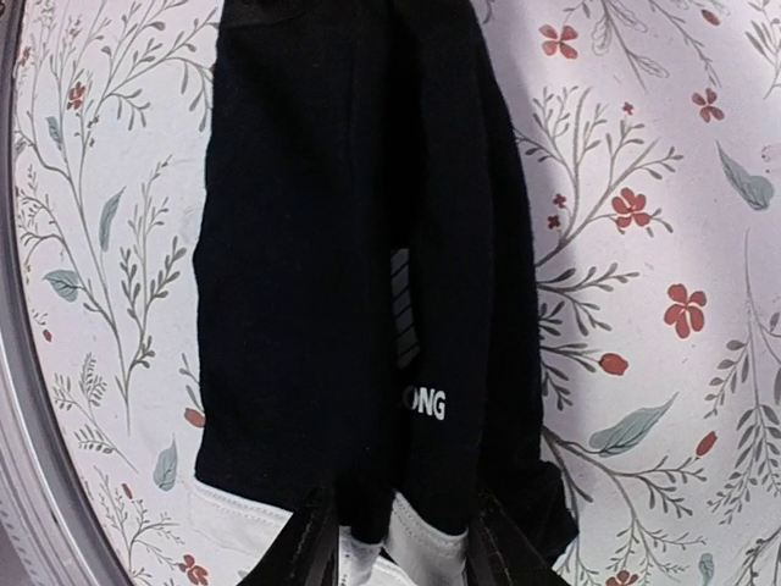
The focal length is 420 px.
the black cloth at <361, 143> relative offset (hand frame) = Left 0.9 cm, then up 7.8 cm, then forward 4.5 cm.
